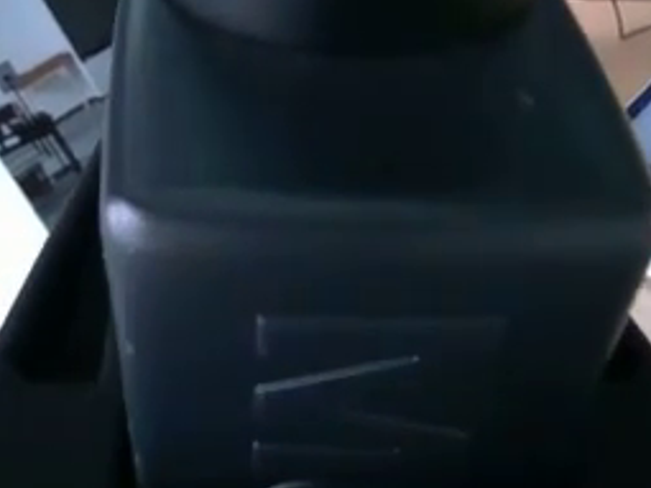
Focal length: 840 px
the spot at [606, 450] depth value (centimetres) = 8
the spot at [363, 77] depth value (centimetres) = 6
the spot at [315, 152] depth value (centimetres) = 6
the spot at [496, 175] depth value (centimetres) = 6
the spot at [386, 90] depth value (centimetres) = 6
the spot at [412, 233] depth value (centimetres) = 5
